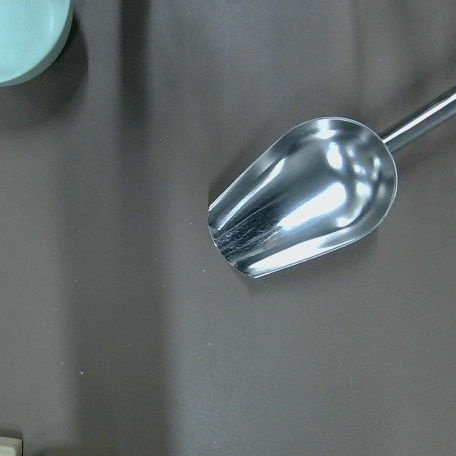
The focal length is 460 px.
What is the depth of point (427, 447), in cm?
38.2
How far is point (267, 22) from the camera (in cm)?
38.6
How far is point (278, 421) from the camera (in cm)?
39.7
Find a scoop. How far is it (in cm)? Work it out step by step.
Location: (321, 189)
Edge pixels: (331, 117), (373, 229)
Apparent size = sqrt((373 - 331)**2 + (229 - 117)**2) = 120 px
Physical size ~ 9.0 cm
Distance = focal length * physical size / apparent size = 460 * 9.0 / 120 = 34.5 cm
